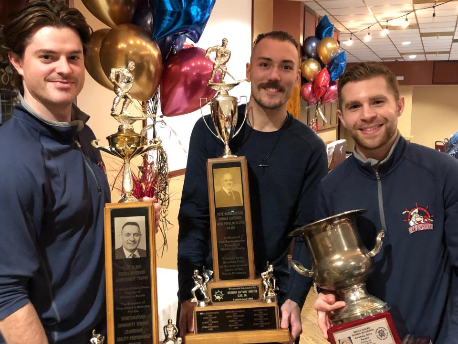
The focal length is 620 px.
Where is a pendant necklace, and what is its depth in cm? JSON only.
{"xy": [273, 148], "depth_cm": 183.7}
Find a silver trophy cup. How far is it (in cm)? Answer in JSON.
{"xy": [341, 263], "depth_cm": 157.4}
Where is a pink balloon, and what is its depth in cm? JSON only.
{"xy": [185, 81], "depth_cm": 225.6}
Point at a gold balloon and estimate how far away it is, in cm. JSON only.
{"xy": [136, 52], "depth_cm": 203.5}
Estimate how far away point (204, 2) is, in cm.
218.2
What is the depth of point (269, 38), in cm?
186.1
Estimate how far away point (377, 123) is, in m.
1.667
